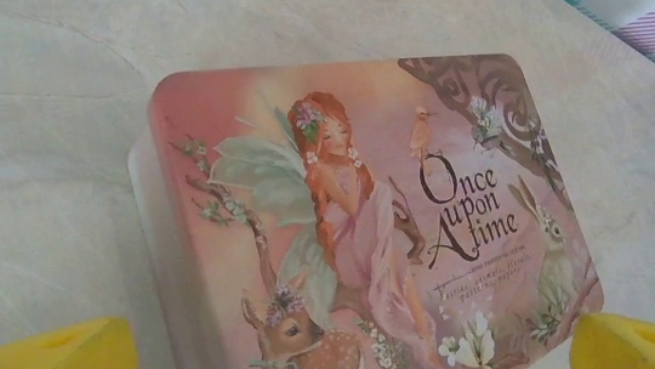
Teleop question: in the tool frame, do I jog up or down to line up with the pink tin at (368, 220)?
Down
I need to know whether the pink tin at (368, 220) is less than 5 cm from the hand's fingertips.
No
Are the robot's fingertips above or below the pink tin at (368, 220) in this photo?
Below
